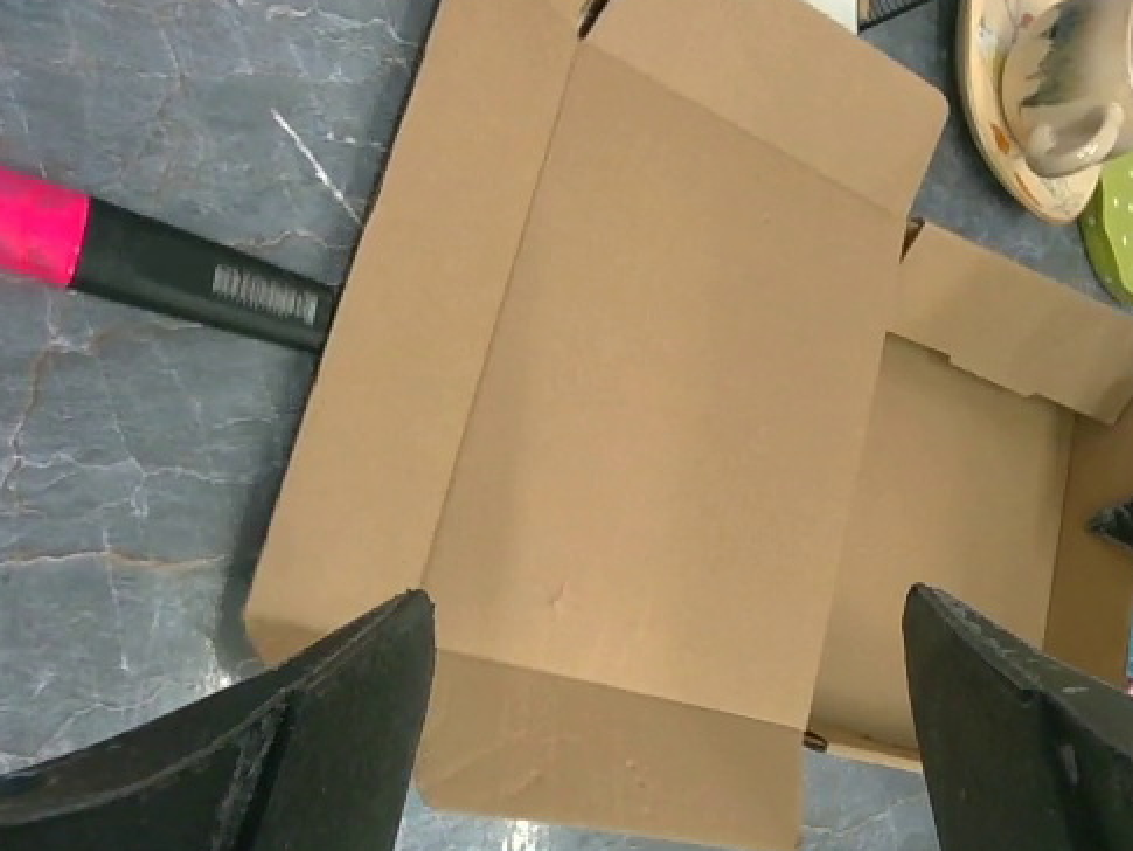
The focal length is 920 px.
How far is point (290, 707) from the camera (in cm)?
9.5
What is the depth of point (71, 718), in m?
0.26
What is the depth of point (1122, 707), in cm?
9.5
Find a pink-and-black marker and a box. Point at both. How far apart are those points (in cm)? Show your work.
Pink-and-black marker: pixel (1, 218), depth: about 23.9 cm
Box: pixel (608, 365), depth: about 36.7 cm
Offset across the image: about 15.2 cm
Depth offset = 36.7 - 23.9 = 12.8 cm
Straight-line distance = sqrt(offset across the image^2 + depth offset^2) = sqrt(15.2^2 + 12.8^2) = 19.9 cm
